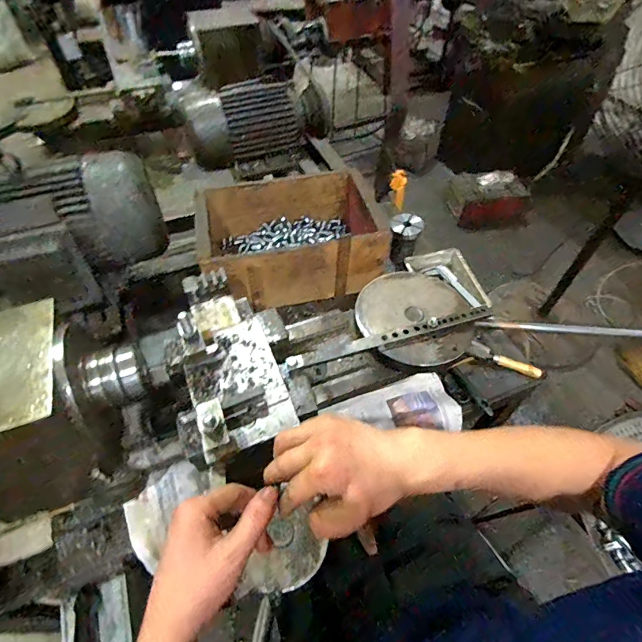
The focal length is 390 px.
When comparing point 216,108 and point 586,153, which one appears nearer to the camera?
point 216,108

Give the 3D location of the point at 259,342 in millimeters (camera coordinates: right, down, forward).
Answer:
(-85, 29, 539)

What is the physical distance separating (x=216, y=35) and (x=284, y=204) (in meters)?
0.623

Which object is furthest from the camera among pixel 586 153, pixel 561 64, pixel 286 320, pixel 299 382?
pixel 586 153

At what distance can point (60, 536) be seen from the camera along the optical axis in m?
0.563

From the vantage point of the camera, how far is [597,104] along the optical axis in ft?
6.669

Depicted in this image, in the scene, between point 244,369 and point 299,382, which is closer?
point 244,369

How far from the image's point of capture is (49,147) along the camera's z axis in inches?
45.35

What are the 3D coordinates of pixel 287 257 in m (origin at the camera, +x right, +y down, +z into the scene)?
(-0.061, -0.116, 0.724)

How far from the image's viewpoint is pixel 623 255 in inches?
74.76

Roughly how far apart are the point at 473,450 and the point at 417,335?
29.3 cm

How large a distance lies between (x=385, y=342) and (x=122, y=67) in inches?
46.22

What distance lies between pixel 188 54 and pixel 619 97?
211.0cm

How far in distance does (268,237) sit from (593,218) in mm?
1745

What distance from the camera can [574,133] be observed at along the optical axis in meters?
2.191

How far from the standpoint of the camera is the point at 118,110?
1.119 metres

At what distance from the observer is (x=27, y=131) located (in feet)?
3.628

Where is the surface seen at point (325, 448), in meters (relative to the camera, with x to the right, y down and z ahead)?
(0.003, 0.094, 0.292)

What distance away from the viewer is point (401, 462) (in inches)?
12.30

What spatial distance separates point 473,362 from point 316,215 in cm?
48.5

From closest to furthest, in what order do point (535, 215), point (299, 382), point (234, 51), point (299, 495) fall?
1. point (299, 495)
2. point (299, 382)
3. point (234, 51)
4. point (535, 215)

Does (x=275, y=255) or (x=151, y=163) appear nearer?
(x=275, y=255)

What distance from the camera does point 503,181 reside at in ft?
6.894
